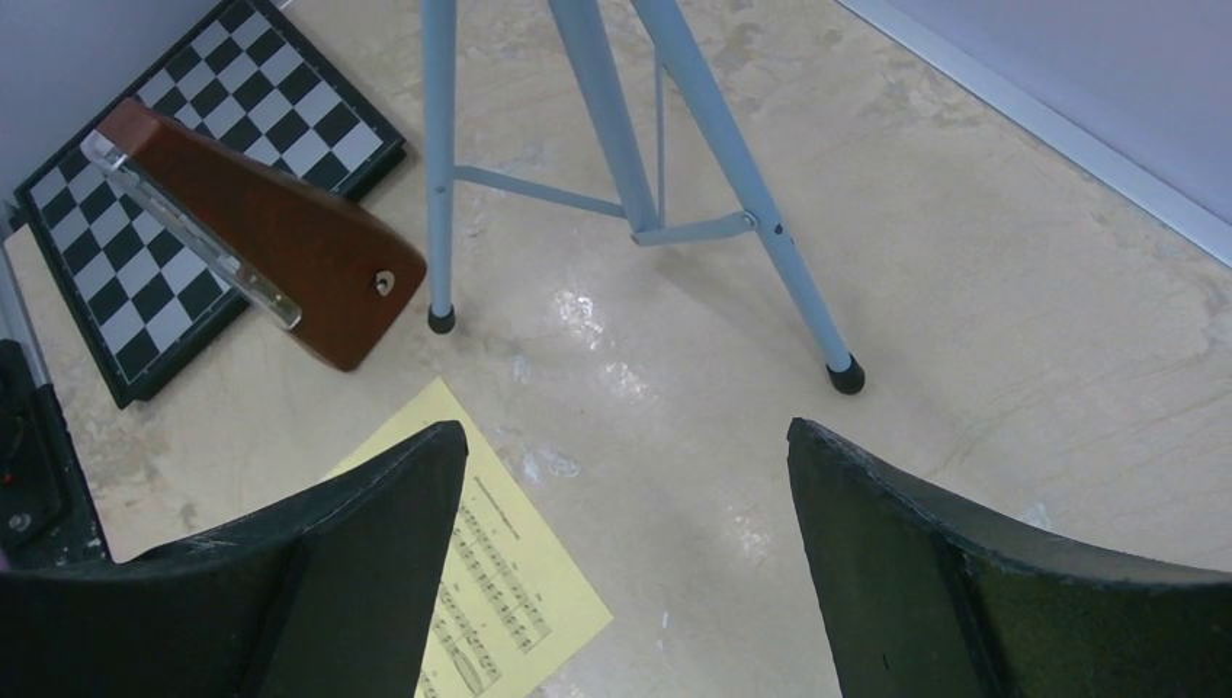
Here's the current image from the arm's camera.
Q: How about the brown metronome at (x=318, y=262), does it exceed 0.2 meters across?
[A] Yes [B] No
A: B
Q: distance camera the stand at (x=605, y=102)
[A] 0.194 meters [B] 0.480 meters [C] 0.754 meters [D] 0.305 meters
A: D
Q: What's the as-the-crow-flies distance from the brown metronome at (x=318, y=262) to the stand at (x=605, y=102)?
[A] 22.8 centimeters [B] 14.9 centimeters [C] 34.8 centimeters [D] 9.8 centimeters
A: A
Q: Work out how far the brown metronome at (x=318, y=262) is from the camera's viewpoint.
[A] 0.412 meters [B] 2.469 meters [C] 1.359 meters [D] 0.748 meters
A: A
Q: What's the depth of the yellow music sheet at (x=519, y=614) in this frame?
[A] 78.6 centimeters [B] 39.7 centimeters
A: B
